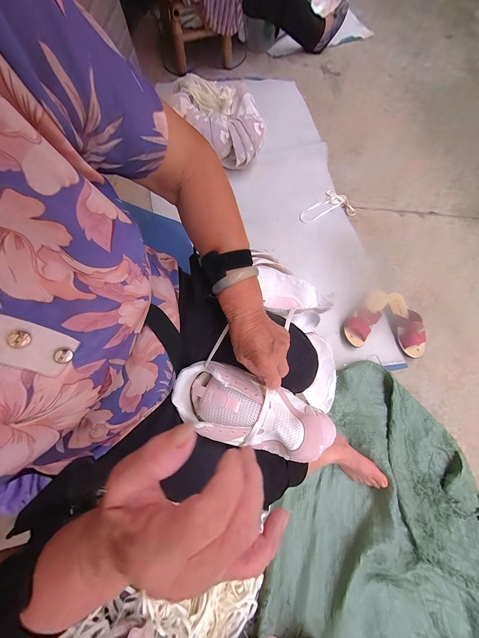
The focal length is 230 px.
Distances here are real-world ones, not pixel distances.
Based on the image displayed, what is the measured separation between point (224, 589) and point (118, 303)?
0.761 metres

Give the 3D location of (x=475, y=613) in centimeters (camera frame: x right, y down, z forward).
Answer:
(57.9, 72.2, 55.7)

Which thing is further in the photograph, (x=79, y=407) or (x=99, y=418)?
(x=99, y=418)

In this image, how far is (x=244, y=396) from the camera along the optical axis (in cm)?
32.0

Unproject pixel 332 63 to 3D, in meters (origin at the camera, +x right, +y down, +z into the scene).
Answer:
(0.474, -1.306, 1.158)

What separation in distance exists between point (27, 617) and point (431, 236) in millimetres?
1287

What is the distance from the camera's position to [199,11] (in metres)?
0.917

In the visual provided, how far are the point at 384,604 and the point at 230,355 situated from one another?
0.765m

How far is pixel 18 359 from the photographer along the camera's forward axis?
0.162 meters

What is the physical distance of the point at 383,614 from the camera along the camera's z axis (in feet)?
1.805

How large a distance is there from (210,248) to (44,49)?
7.14 inches

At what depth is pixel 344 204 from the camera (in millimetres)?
953

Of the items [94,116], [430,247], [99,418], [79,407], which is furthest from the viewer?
[430,247]

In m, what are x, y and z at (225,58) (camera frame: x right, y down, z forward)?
(-0.067, -1.286, 1.120)

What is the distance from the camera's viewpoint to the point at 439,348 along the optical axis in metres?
0.778

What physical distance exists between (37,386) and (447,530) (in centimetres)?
97.4

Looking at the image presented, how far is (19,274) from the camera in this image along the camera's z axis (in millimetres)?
150

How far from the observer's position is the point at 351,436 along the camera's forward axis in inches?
26.39

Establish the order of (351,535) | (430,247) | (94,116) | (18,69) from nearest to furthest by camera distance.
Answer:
(18,69) → (94,116) → (351,535) → (430,247)

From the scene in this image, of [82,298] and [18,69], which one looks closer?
[18,69]

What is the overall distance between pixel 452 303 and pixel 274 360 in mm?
927

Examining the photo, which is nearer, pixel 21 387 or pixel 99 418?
pixel 21 387

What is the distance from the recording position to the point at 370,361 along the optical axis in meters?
0.750
